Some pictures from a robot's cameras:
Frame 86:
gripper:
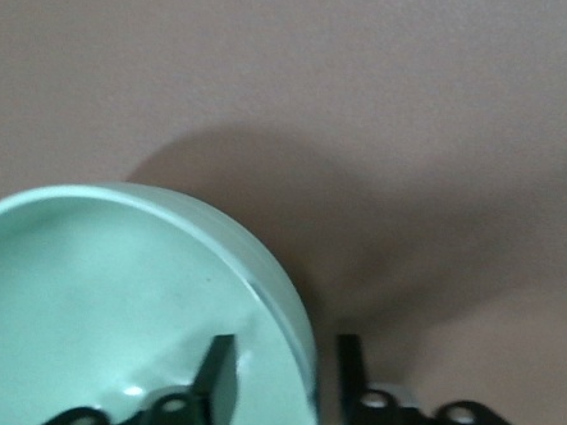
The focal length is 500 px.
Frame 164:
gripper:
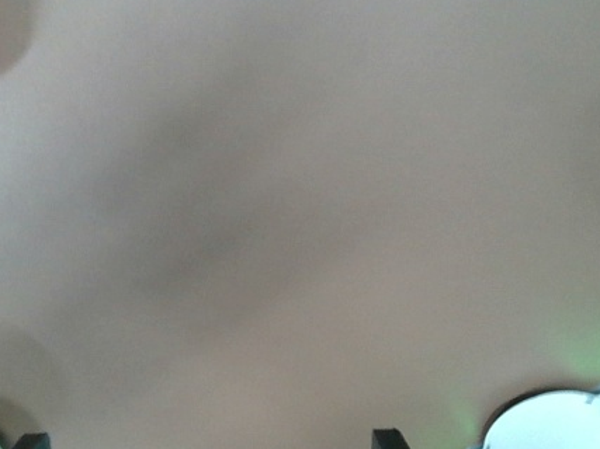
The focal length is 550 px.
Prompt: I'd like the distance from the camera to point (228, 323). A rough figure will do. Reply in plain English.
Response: It's roughly 561 mm from the lens.

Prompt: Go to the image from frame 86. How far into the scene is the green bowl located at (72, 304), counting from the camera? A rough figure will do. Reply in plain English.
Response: It's 188 mm away.

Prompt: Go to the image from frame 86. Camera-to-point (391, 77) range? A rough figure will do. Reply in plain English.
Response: I'd say 160 mm.

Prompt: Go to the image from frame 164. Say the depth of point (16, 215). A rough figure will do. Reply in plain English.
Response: Roughly 472 mm from the viewpoint.

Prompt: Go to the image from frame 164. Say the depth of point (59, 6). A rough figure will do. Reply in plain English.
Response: 402 mm from the camera.

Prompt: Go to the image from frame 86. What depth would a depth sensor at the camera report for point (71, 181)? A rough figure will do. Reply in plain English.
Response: Roughly 204 mm from the viewpoint.

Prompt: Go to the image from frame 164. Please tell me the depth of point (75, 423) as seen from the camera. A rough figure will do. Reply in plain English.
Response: It's roughly 613 mm from the lens.

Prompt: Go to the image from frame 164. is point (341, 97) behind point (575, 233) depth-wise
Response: no

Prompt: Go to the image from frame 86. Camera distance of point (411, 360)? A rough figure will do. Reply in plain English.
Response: It's 186 mm away.

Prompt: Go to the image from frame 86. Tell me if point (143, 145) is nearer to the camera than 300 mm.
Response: yes

